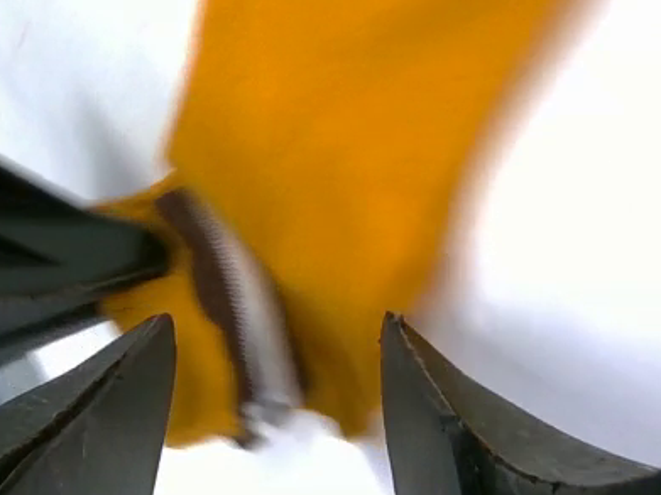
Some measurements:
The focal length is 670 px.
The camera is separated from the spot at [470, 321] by 15.7 cm.
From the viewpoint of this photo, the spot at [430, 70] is 13.4 cm away.
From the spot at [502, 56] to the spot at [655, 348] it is 6.4 cm.
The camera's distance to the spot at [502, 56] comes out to 12.5 cm.
